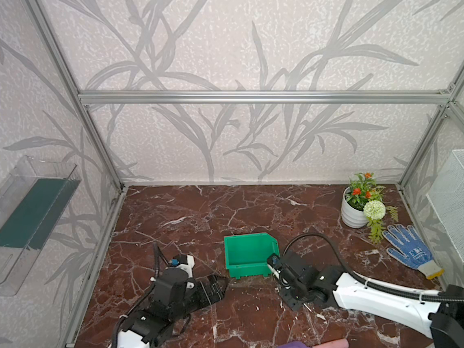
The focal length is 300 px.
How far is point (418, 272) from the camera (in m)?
0.98
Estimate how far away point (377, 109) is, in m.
1.03
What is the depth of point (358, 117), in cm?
105.5
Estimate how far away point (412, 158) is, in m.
1.17
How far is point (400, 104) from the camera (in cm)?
101.6
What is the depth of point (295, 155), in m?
1.18
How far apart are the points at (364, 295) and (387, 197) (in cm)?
76.8
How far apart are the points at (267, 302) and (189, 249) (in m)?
0.33
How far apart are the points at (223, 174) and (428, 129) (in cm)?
78.1
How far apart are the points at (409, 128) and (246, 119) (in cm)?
59.5
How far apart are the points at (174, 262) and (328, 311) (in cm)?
48.3
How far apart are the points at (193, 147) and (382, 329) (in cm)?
88.3
